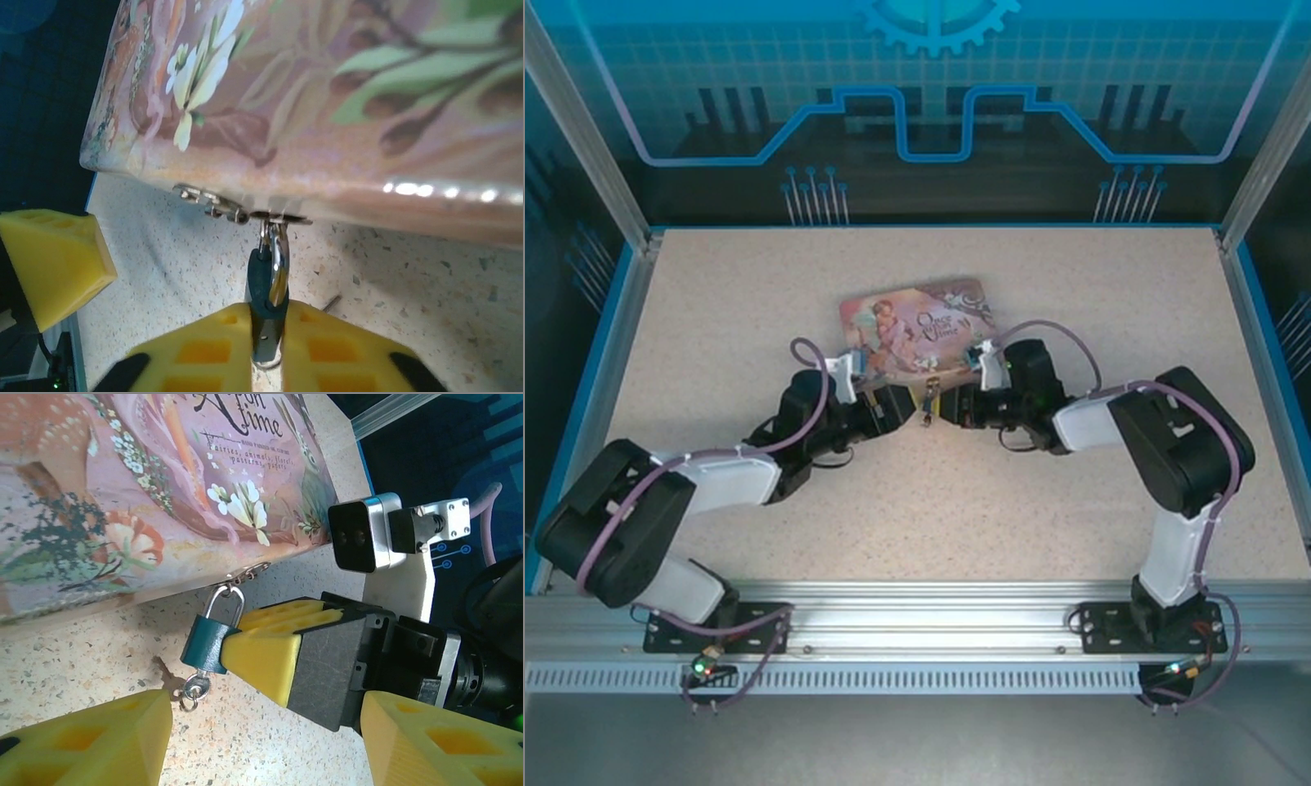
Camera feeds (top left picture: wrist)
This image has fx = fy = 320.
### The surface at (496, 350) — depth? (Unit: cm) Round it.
9 cm

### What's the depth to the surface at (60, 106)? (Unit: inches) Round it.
22 in

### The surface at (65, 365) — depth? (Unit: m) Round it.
0.41 m

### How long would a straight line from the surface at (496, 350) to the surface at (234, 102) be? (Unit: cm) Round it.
9 cm

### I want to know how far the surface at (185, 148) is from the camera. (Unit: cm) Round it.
7 cm

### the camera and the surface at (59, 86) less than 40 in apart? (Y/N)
Y

